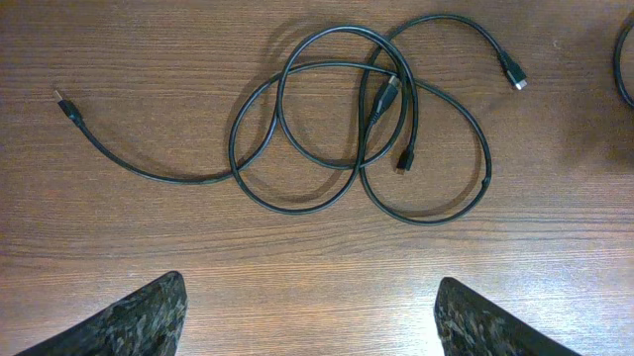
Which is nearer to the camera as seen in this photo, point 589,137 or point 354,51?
point 354,51

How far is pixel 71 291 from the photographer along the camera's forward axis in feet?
1.060

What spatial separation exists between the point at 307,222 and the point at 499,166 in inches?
8.83

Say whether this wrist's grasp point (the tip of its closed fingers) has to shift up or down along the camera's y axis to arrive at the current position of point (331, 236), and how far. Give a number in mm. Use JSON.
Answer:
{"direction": "down", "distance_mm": 29}

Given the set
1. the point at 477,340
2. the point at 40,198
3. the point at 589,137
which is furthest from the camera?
the point at 589,137

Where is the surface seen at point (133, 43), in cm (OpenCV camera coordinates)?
(-18.9, -13.9, 32.7)

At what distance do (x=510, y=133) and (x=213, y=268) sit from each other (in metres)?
0.359

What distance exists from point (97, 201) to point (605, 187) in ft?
1.843

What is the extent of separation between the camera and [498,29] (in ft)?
1.178

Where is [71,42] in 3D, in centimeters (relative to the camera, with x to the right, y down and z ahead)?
(-24.9, -13.9, 32.2)

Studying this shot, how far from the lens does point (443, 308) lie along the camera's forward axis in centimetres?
9.4

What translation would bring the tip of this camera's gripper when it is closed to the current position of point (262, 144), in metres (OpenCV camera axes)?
(-0.056, -0.068, 0.237)

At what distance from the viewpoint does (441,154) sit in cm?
35.4

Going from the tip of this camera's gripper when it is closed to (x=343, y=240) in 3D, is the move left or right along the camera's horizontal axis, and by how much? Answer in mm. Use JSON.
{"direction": "right", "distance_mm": 28}

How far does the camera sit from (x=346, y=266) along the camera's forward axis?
34.6cm

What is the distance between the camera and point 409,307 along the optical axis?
35.2cm

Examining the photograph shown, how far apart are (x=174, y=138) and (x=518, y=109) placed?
1.240 feet

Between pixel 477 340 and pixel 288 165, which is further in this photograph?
pixel 288 165

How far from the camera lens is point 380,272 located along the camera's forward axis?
349mm

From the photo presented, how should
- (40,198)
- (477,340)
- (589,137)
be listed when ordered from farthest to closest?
1. (589,137)
2. (40,198)
3. (477,340)

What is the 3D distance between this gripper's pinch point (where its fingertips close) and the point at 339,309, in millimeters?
274

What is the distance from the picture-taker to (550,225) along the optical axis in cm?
36.5

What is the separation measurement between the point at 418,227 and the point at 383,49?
19.8cm

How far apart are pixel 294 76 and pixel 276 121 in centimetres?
5.2

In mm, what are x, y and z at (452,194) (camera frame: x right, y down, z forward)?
(149, 18, 355)

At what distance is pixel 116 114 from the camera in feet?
1.069

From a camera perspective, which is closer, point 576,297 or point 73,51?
point 73,51
